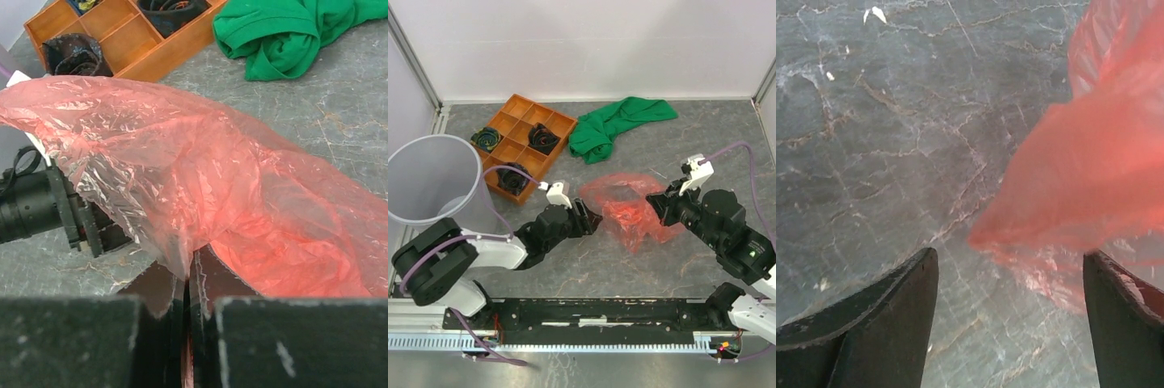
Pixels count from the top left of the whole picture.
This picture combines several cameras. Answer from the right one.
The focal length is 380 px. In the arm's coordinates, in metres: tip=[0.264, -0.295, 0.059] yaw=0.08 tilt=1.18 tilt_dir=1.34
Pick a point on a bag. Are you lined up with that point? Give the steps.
Bag: at (1040, 235)
Going straight down, the gripper lands at: (951, 263)
Gap right in the picture ≈ 0.012 m
Gap up in the picture ≈ 0.009 m
Picture right, in the arm's axes = (cos(yaw), sin(yaw)) = (cos(0.08), sin(0.08)) = (0.997, 0.080)
Picture up, in the arm's axes = (-sin(yaw), cos(yaw)) = (-0.080, 0.997)
Move = gap right × picture right + gap up × picture up = 0.012 × (0.997, 0.080) + 0.009 × (-0.080, 0.997) = (0.011, 0.010) m
Goal = tip + move = (0.264, -0.295) + (0.011, 0.010) = (0.275, -0.285) m
Distance to move = √(0.011² + 0.010²) = 0.015 m
Lined up (within 0.02 m)? 0.015 < 0.02, so yes
